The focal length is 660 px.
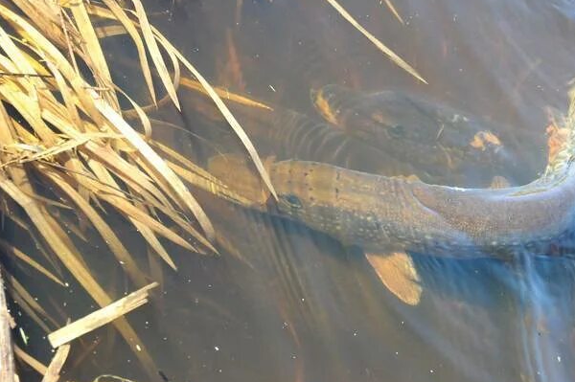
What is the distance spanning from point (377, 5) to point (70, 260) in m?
3.38

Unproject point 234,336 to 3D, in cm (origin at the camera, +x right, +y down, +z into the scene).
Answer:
(-31, 86, 388)

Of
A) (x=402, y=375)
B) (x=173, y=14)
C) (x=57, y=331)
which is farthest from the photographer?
(x=173, y=14)

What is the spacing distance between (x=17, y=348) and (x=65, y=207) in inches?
32.4

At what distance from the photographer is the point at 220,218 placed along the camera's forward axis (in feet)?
14.1

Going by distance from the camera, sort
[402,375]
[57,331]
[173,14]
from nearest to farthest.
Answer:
[57,331] < [402,375] < [173,14]

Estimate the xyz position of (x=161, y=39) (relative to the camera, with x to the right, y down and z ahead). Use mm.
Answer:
(-795, -960, 4311)

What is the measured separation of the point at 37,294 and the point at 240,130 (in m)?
1.47

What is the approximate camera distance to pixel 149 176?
3.92 metres

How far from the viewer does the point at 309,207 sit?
182 inches

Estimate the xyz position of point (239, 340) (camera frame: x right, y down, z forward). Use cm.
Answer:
(-28, 88, 388)

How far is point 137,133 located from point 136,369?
1321mm

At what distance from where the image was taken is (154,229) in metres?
3.92

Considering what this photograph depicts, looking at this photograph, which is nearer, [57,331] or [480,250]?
[57,331]

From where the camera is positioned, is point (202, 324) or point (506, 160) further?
point (506, 160)

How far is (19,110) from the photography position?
3652mm

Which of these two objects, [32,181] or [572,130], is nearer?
[32,181]

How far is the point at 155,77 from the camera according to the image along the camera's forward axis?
4609 mm

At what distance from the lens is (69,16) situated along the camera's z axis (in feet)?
13.8

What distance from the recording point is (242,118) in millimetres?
4687

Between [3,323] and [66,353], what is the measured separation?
0.48 metres

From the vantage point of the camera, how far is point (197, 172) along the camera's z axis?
433 centimetres

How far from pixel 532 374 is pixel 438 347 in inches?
26.0
